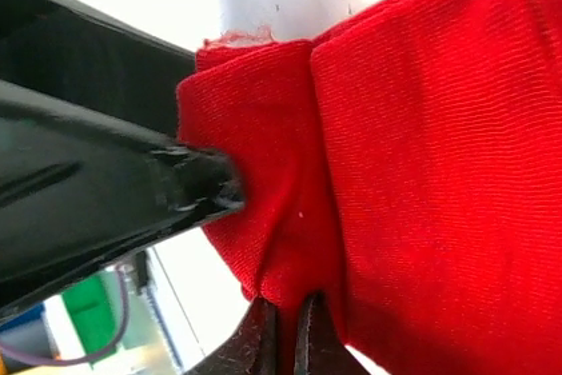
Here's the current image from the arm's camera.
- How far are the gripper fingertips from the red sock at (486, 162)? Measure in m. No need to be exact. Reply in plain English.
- Right now, the red sock at (486, 162) is 0.08 metres from the gripper tips.
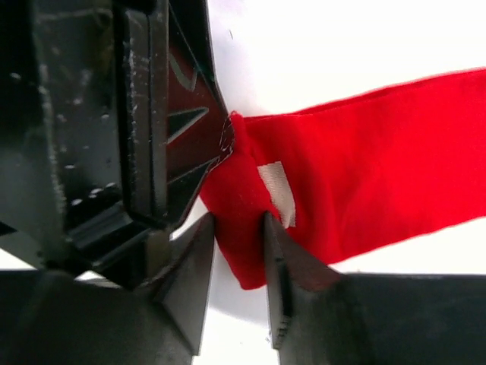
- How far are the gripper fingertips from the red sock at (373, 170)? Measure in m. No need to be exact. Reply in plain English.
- Right now, the red sock at (373, 170) is 0.07 metres from the gripper tips.
